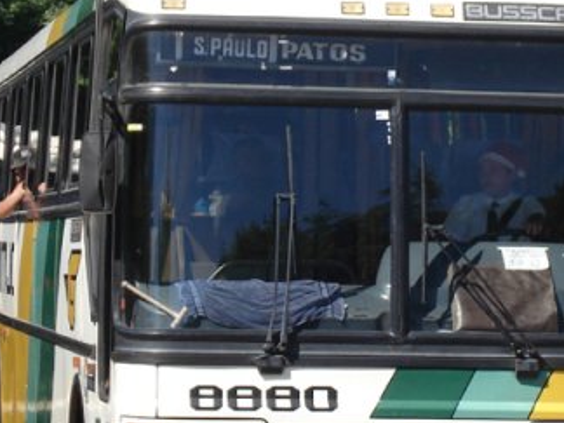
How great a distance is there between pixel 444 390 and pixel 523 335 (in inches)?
17.5

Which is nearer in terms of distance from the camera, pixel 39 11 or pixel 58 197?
pixel 58 197

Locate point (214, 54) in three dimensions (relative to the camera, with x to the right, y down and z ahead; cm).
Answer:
(-31, -71, 929)

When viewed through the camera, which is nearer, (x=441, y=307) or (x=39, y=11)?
(x=441, y=307)

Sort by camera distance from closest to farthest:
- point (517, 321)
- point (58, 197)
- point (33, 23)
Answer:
1. point (517, 321)
2. point (58, 197)
3. point (33, 23)

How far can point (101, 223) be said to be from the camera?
964 cm

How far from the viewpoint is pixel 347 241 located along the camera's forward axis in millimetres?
9175

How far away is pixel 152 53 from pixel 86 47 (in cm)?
176

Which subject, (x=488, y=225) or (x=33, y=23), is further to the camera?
(x=33, y=23)

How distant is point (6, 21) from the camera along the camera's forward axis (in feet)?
119

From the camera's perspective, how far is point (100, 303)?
9.59 m

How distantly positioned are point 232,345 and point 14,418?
5.50 metres

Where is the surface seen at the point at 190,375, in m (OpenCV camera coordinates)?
(-0.40, 0.72, 8.95)

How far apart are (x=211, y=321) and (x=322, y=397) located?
1.97 ft

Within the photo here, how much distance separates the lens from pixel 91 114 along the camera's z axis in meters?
10.6

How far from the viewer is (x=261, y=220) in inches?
360

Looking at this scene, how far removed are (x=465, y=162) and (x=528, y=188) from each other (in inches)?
12.7

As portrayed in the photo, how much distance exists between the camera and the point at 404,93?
30.6ft

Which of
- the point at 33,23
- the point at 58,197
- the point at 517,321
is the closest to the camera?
the point at 517,321

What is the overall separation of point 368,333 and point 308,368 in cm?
32

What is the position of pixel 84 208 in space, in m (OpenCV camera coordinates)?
(-0.90, -0.02, 9.27)

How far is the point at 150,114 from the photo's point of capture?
9200mm

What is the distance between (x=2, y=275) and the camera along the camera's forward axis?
15.0 m
